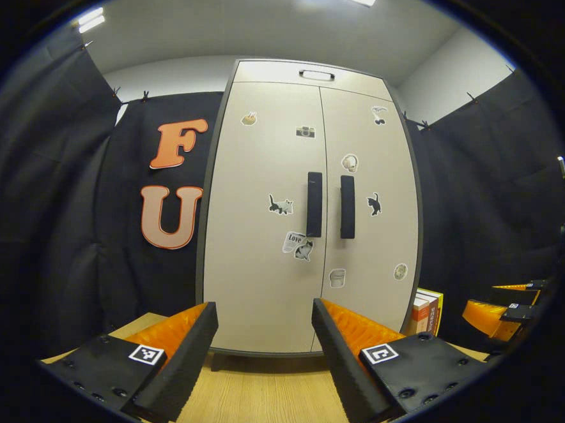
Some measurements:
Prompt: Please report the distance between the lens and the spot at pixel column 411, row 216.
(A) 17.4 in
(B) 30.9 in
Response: A

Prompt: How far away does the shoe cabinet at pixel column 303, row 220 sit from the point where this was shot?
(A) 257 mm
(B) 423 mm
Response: B

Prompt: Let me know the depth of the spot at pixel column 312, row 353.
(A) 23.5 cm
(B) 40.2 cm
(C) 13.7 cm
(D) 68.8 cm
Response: B

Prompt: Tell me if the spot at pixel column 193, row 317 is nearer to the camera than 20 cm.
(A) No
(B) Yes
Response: B

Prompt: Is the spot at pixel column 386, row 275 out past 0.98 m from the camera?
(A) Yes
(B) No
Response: B

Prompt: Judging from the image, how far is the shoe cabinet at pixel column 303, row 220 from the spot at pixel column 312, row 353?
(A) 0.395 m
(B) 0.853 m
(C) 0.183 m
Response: A

